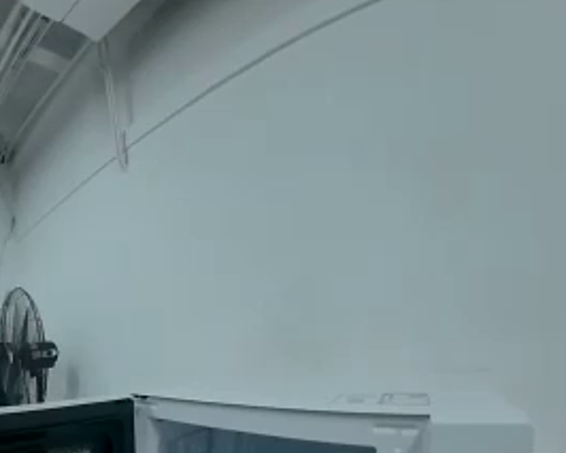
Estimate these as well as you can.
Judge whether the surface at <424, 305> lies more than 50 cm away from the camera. Yes.
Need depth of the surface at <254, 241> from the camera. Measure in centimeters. 111.4 cm.
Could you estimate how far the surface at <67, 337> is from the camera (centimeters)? 143.9 cm.
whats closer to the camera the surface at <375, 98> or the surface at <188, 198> The surface at <375, 98>.
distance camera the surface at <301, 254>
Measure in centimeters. 103.7 cm.
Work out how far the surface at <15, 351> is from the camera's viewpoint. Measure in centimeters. 110.2 cm.
